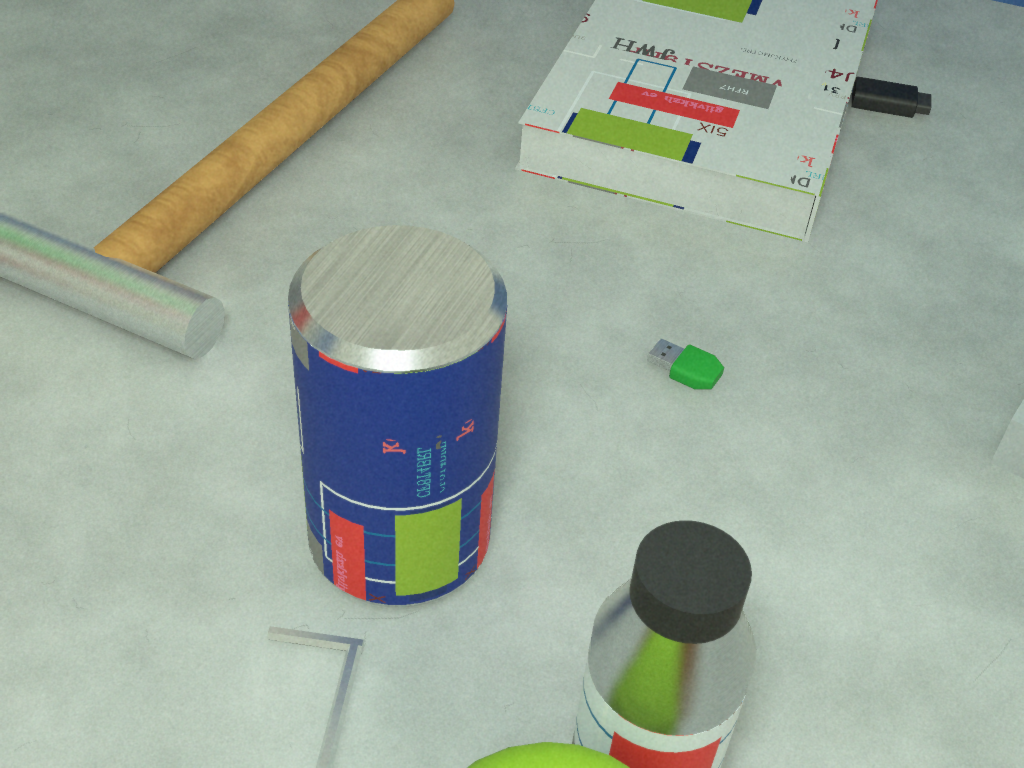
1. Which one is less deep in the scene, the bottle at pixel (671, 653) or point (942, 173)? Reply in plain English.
I'd say the bottle at pixel (671, 653).
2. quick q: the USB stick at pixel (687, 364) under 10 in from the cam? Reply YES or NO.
NO
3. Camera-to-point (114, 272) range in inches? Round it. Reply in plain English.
Its depth is about 21 in.
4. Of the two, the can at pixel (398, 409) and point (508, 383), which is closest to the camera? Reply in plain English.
Looks like the can at pixel (398, 409).
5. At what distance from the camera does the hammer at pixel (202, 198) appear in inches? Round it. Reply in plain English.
Estimated at 23 in.
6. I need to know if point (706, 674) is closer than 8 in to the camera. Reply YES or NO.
NO
